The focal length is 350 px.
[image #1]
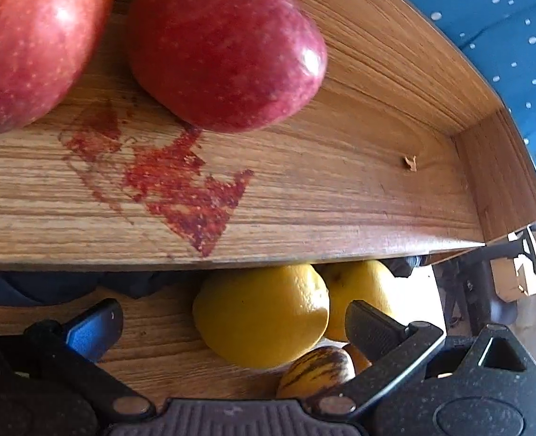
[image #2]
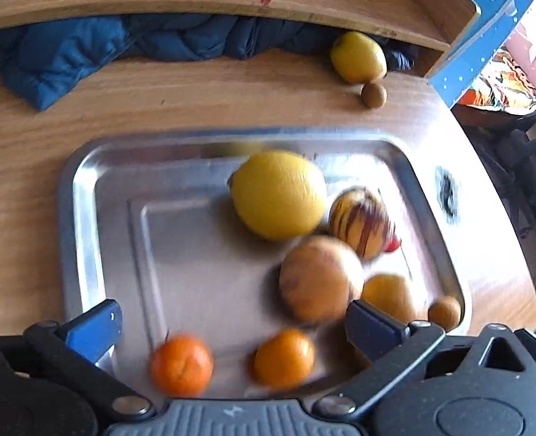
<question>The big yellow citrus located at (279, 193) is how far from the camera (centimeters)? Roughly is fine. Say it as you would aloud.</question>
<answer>twenty centimetres</answer>
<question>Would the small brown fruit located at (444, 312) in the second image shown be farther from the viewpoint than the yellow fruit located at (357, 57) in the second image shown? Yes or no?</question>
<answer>no</answer>
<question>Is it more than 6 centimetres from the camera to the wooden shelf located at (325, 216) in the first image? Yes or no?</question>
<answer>yes</answer>
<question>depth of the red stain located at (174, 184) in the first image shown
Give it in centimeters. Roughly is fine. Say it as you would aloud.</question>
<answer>eleven centimetres</answer>
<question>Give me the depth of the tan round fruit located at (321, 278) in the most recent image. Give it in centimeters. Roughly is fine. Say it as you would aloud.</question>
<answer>nineteen centimetres</answer>
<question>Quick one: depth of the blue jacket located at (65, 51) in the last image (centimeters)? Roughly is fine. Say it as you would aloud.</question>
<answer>twenty-one centimetres</answer>
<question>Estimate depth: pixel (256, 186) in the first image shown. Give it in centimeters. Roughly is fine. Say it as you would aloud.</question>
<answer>thirteen centimetres</answer>
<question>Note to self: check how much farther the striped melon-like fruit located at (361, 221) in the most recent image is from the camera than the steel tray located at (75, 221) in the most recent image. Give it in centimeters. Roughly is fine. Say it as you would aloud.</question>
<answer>four centimetres</answer>
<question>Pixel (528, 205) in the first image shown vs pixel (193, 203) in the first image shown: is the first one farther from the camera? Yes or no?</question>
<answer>yes</answer>
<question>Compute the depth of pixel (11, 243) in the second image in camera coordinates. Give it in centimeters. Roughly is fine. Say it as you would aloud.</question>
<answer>seventeen centimetres</answer>
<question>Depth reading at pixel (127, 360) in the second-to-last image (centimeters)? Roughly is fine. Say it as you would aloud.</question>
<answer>fourteen centimetres</answer>
